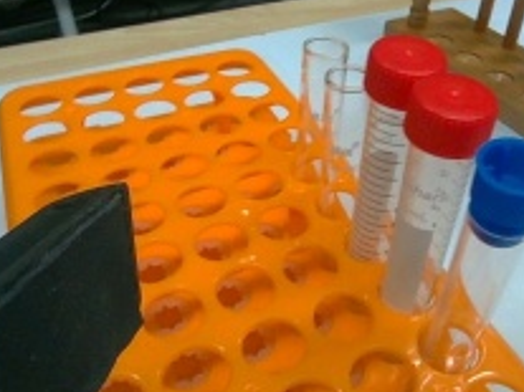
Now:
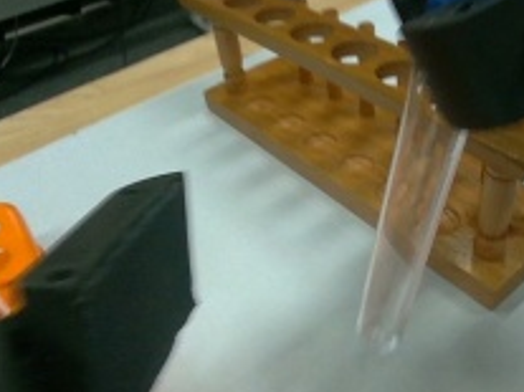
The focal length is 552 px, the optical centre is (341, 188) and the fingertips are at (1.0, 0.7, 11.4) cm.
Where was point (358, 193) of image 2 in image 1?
out of view
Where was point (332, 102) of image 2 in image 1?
[506, 50]
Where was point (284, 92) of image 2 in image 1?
[460, 35]
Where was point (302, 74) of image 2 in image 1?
[476, 24]
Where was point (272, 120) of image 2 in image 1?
[452, 53]
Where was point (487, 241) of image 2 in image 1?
out of view
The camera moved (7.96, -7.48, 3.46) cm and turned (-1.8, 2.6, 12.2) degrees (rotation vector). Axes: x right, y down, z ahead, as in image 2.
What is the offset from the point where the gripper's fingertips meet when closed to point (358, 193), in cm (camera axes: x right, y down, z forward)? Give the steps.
In image 1: out of view, so can't triangulate
Estimated depth ≈ 28.9 cm
Right of the camera = (x − centre x) × depth / focal length = (358 − 341) × 28.9 / 552 = 0.9 cm
Down from the camera = (y − centre y) × depth / focal length = (193 − 188) × 28.9 / 552 = 0.3 cm
Offset = (right, down, depth) − fingertips = (0.9, 0.3, 28.9) − (1.0, 0.7, 11.4) = (-0.1, -0.4, 17.5) cm
Between the fingers? no
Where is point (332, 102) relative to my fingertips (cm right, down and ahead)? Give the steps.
In image 1: (506, 50)
Lens distortion: small
With the camera's turn undone = (506, 50) rotated by (1.8, -2.6, -12.2) degrees = (446, 4)
Parallax in x = 446 − 332 = 114 px
Pixels from centre = 446 − 341 = 105 px
Depth = (focal length × move right − pixels from centre × move ahead) / parallax = (552 × 7.96 − 105 × 3.46) / 114 = (4393.92 − 363.3) / 114 = 4030.62 / 114 = 35.4 cm
Right of the camera = (x − centre x) × depth / focal length = (332 − 341) × 35.4 / 552 = -0.6 cm
Down from the camera = (y − centre y) × depth / focal length = (102 − 188) × 35.4 / 552 = -5.5 cm
Offset = (right, down, depth) − fingertips = (-0.6, -5.5, 35.4) − (1.0, 0.7, 11.4) = (-1.6, -6.2, 24.0) cm
Between the fingers? no
